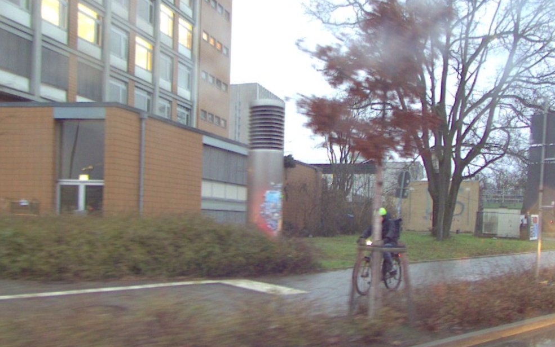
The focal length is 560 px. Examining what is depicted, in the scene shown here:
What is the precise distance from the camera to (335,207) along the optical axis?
36091mm

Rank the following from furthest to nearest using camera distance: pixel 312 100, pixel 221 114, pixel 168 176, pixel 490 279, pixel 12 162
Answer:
1. pixel 221 114
2. pixel 168 176
3. pixel 12 162
4. pixel 490 279
5. pixel 312 100

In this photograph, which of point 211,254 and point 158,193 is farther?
point 158,193

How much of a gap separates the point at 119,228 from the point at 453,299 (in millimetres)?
7089

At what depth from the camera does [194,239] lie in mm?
12480

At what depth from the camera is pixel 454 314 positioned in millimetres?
8775

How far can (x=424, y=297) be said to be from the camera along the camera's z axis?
846 centimetres

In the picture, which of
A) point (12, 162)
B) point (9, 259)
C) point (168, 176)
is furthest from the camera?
point (168, 176)

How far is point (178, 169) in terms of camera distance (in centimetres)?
2312

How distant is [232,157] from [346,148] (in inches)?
817

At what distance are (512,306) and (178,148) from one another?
16.3 meters

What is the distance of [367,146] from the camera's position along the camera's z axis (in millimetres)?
7328

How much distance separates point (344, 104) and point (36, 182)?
1576cm

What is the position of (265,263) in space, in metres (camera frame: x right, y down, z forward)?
(-0.28, 2.06, 13.26)

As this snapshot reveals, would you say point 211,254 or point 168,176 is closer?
point 211,254

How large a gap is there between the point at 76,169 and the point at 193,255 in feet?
36.6

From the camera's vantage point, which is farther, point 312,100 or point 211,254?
point 211,254

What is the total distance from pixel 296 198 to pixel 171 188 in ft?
50.5

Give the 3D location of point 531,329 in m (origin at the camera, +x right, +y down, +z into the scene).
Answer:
(3.84, 2.28, 8.66)

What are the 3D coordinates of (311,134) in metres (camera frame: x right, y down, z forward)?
(0.48, -0.54, 8.22)

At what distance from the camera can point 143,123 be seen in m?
20.6

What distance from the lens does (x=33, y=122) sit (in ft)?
65.6

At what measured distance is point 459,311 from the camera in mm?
8538
